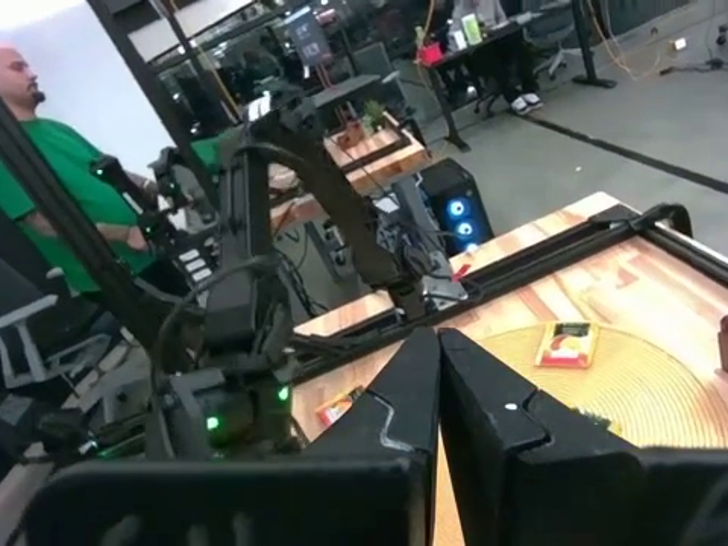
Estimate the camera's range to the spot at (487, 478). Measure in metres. From the lens, the spot at (487, 478) is about 0.07m away.
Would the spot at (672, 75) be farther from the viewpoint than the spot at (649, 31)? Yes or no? no
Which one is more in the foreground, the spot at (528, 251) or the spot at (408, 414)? Between the spot at (408, 414) and the spot at (528, 251), the nearer to the camera turns out to be the spot at (408, 414).
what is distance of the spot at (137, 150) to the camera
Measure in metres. The estimated depth of the spot at (137, 150) from the camera is 2.57m.
